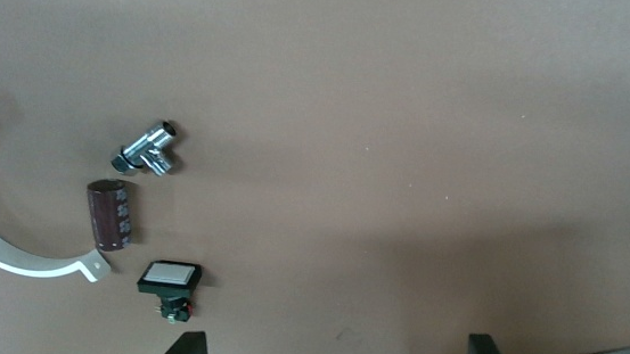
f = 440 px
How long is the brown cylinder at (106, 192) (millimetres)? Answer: 64 millimetres.
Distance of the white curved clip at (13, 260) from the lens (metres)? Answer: 0.422 metres.
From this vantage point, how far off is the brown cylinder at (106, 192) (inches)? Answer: 15.1 inches.
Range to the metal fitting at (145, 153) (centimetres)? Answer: 37.3 centimetres.
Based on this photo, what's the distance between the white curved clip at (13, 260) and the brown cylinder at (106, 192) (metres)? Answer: 0.135 metres.
